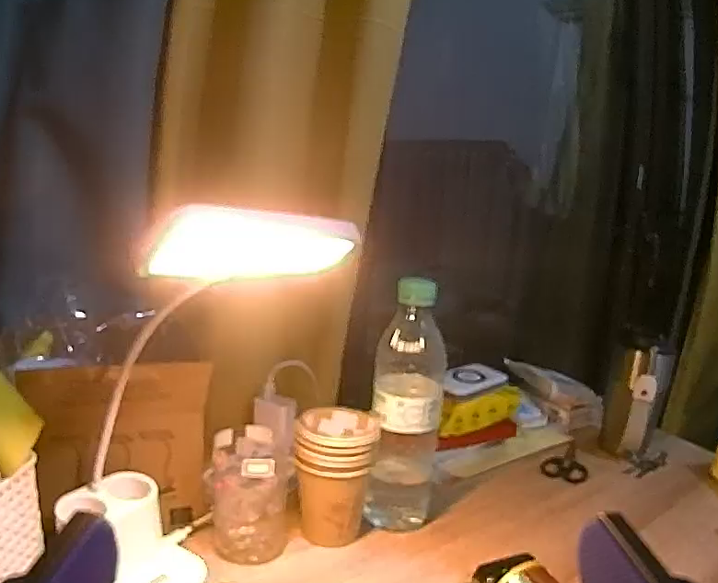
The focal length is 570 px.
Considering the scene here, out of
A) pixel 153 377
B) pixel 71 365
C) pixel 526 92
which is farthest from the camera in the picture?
pixel 526 92

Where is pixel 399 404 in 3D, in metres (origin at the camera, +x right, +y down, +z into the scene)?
(0.034, 0.095, 0.475)

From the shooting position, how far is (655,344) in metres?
0.642

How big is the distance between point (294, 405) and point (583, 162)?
3.846ft

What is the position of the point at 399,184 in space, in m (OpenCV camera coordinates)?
(0.068, -0.184, 0.954)

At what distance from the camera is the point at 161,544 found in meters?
0.413

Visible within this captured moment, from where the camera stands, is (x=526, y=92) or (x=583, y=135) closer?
(x=526, y=92)

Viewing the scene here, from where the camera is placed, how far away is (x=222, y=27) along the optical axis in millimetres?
497

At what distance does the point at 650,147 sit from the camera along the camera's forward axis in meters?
1.193

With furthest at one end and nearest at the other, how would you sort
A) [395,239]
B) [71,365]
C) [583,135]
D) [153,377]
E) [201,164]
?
[583,135] > [395,239] > [201,164] > [153,377] > [71,365]

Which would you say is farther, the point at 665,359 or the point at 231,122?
the point at 665,359

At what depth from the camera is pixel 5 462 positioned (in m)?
0.296

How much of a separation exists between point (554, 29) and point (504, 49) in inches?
10.38

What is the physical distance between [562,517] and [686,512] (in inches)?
6.44

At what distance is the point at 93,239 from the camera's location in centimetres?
46.5

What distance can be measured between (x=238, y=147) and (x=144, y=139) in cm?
9.8

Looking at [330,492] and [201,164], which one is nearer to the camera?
[330,492]

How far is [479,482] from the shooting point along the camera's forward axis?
23.81 inches

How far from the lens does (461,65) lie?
1076 millimetres

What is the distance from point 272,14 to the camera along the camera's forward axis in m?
0.501

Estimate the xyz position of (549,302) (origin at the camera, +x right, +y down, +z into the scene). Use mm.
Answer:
(472, 21, 1353)

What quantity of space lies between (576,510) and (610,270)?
884 mm

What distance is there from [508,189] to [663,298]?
1.513 ft
